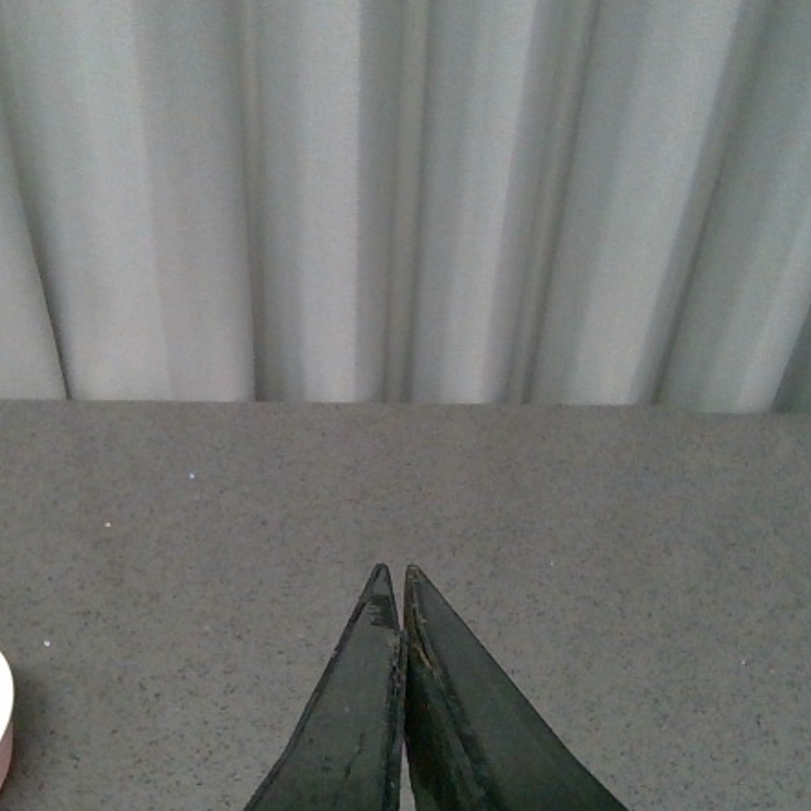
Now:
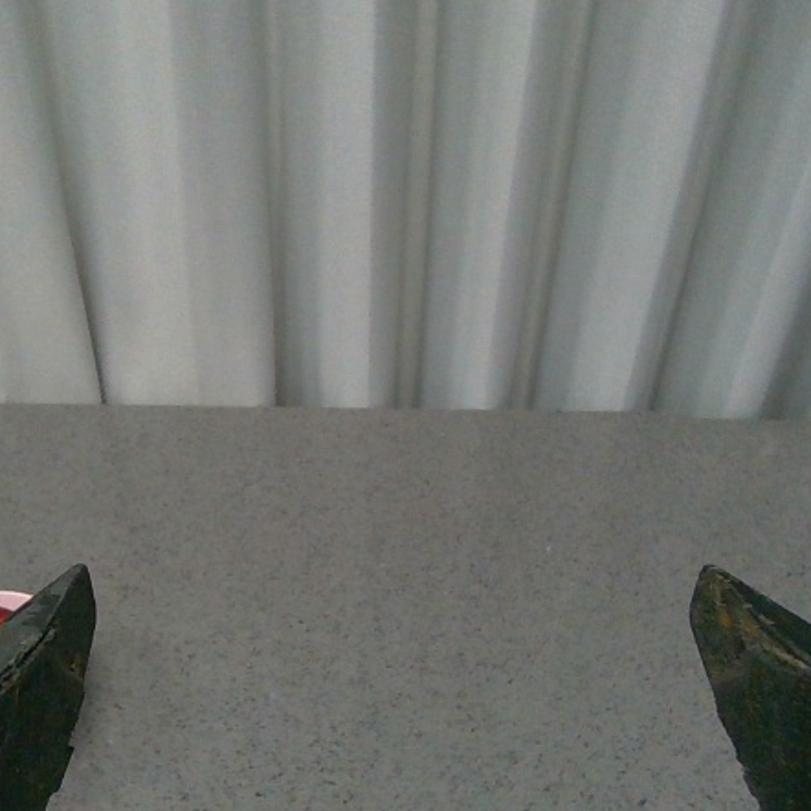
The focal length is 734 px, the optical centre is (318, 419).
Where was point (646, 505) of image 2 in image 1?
[656, 512]
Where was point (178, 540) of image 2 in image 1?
[146, 556]
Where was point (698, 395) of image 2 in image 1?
[706, 387]
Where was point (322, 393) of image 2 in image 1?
[305, 387]
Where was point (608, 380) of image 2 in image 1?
[611, 373]
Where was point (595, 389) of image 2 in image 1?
[597, 383]
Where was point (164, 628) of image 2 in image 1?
[128, 661]
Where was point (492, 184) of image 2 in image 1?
[490, 160]
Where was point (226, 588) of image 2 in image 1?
[198, 612]
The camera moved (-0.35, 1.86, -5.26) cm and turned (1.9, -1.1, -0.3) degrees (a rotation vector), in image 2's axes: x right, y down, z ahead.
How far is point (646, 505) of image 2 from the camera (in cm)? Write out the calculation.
Same point in image 1: (656, 512)
Lens distortion: small
With the camera's turn undone = (656, 512) rotated by (-1.9, 1.1, 0.3) degrees = (674, 540)
Parallax in y = 540 - 505 = 35 px
Pixels from centre = 540 - 419 = 121 px
Depth = (focal length * move down - pixels from centre * move ahead) / parallax = (734 * 1.86 - 121 * (-5.26)) / 35 = (1365.24 - (-636.46)) / 35 = 2001.7 / 35 = 57.2 cm
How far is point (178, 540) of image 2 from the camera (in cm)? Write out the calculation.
Same point in image 1: (146, 556)
Lens distortion: small
With the camera's turn undone = (146, 556) rotated by (-1.9, 1.1, 0.3) degrees = (159, 580)
Parallax in y = 580 - 540 = 40 px
Pixels from centre = 580 - 419 = 161 px
Depth = (focal length * move down - pixels from centre * move ahead) / parallax = (734 * 1.86 - 161 * (-5.26)) / 40 = (1365.24 - (-846.86)) / 40 = 2212.1 / 40 = 55.3 cm
